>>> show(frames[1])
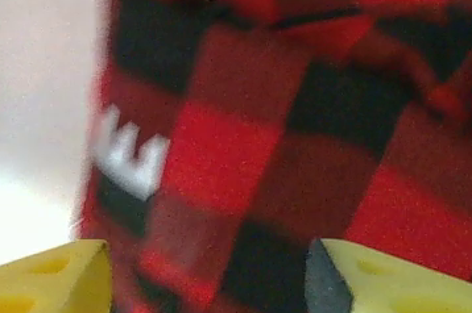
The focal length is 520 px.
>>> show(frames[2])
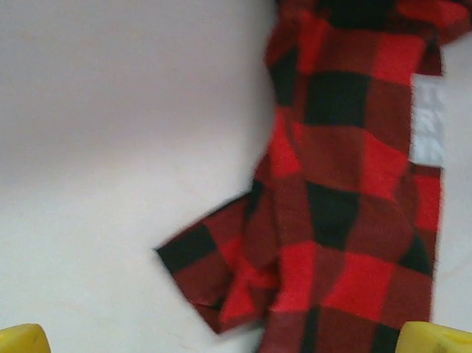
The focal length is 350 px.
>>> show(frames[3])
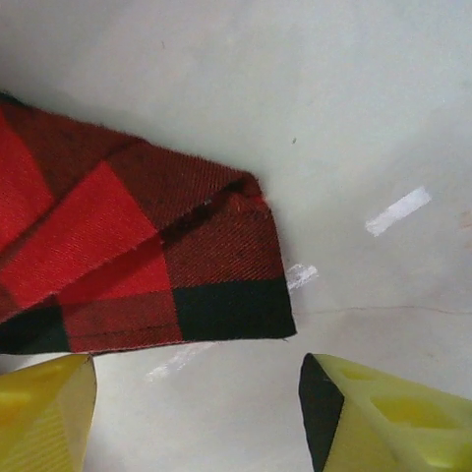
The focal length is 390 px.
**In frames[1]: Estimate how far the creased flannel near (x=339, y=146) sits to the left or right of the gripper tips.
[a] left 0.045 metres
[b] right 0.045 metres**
b

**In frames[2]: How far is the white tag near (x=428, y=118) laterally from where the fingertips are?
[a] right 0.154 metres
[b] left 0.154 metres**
a

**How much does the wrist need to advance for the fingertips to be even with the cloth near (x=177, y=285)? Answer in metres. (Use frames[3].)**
0.032 metres

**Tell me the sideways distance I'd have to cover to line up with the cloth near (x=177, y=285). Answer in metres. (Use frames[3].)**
left 0.007 metres

